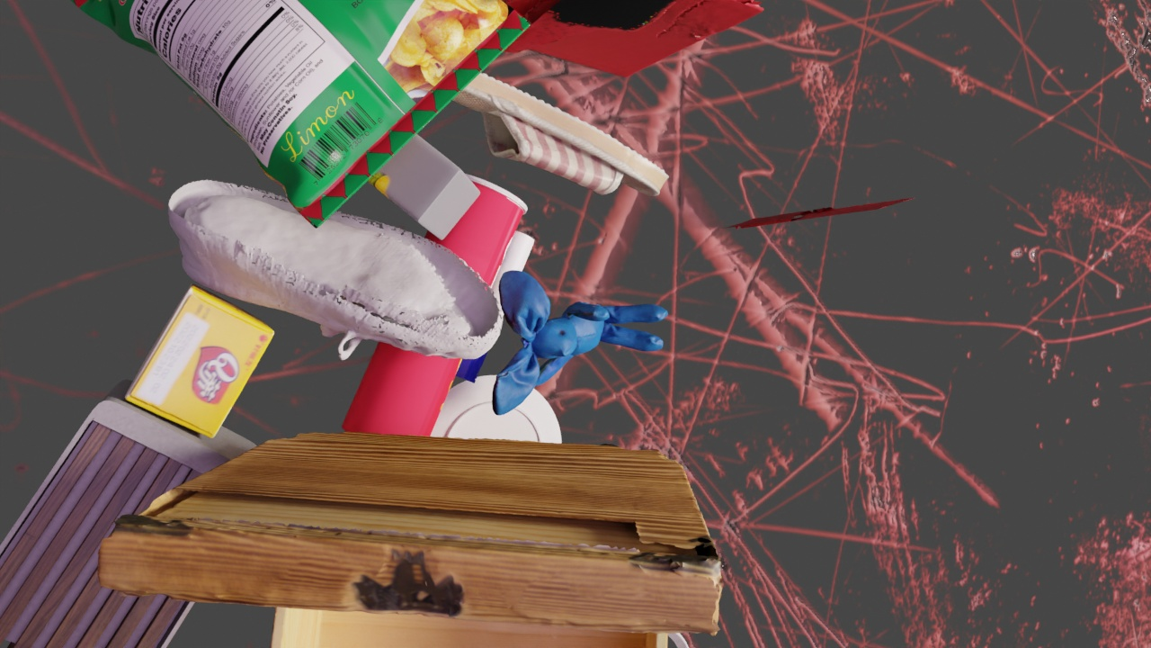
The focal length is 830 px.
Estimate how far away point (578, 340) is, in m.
0.67
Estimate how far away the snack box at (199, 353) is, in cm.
58.1
